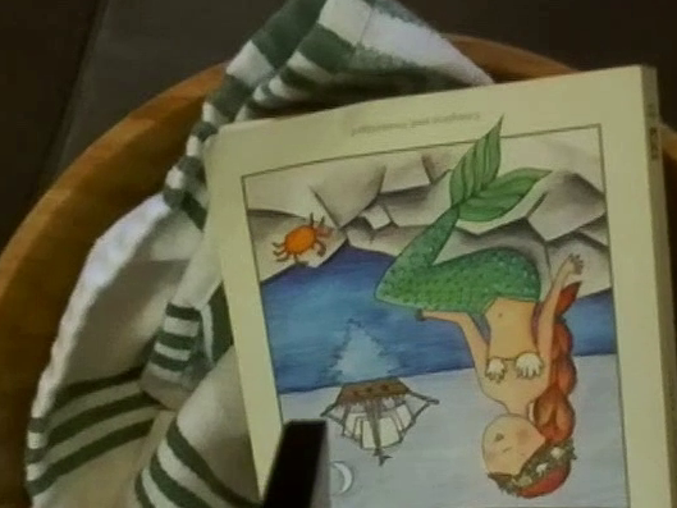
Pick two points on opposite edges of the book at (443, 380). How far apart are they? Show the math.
Real size: about 12.9 cm
Edge pixels: (245, 399), (675, 359)
Size in pixels = sqrt((675 - 245)^2 + (399 - 359)^2) = 432 px
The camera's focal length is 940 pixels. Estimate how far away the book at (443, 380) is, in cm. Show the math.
Depth = focal length * real size / size in pixels = 940 * 12.9 / 432 = 28.1 cm
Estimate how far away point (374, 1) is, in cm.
27.3
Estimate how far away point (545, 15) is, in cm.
40.8
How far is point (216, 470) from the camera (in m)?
0.315
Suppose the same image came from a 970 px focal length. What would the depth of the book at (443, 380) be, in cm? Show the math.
Depth = focal length * real size / size in pixels = 970 * 12.9 / 432 = 29.0 cm
